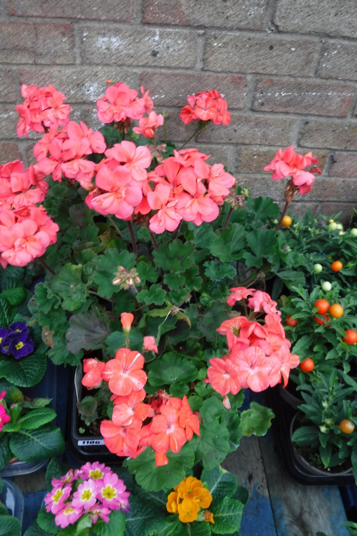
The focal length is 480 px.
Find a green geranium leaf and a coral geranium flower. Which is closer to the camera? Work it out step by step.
Green geranium leaf: at (161, 473), depth ≈ 58.4 cm
Coral geranium flower: at (167, 431), depth ≈ 52.2 cm
Depths: 52.2 < 58.4
Closer to the camera: coral geranium flower
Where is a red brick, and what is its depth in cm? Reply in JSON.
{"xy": [79, 80], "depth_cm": 79.1}
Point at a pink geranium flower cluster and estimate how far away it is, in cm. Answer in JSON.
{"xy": [136, 410], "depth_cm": 51.5}
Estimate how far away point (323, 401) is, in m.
0.73
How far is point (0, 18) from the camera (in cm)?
72.0
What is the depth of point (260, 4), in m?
0.74
